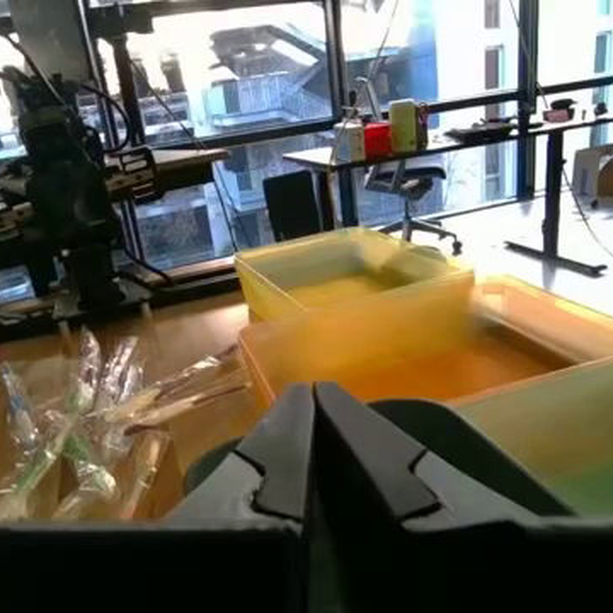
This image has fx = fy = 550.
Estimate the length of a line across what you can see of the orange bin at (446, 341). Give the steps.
True span ≈ 27.1 cm
Edge pixels: (252, 378), (602, 313)
Apparent span = √((602 - 252)² + (378 - 313)²) = 356 px
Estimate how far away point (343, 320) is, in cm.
50.9
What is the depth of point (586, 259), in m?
3.113
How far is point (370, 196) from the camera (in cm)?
381.1
